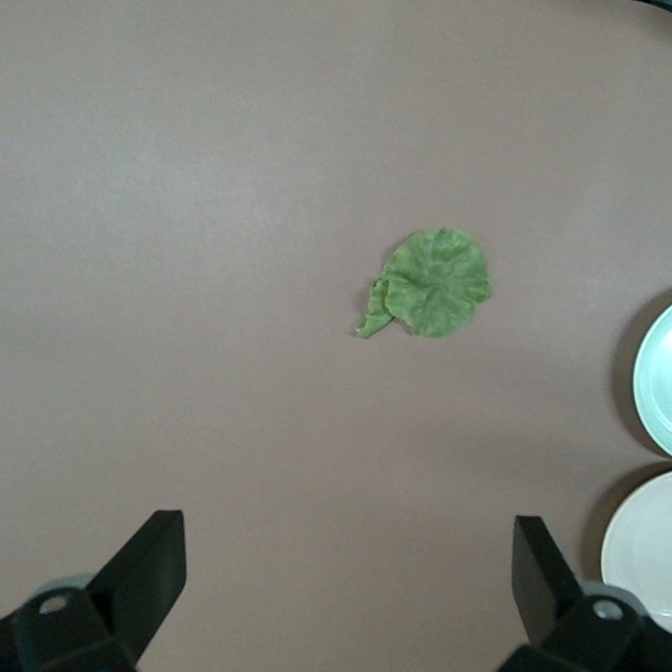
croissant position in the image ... not visible
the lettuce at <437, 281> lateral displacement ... 6.4 cm right
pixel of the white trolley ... not in view
